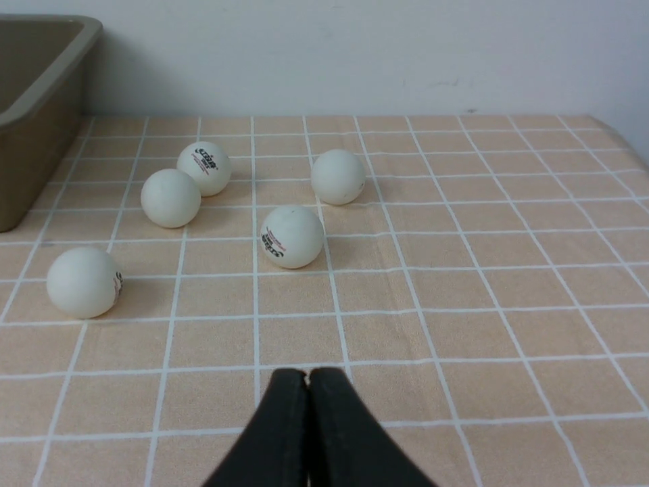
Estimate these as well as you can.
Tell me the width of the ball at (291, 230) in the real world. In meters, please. Maybe 0.039 meters.
